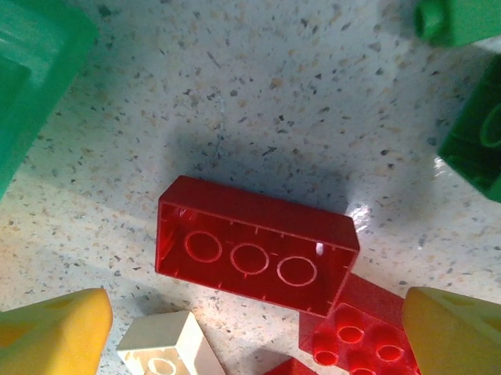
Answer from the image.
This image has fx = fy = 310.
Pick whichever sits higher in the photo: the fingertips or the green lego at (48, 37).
the green lego at (48, 37)
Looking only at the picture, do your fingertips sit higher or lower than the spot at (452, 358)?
higher
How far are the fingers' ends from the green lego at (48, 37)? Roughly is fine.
around 9 centimeters
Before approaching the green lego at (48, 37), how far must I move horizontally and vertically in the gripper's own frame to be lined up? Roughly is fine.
left by 5 centimeters / up by 7 centimeters
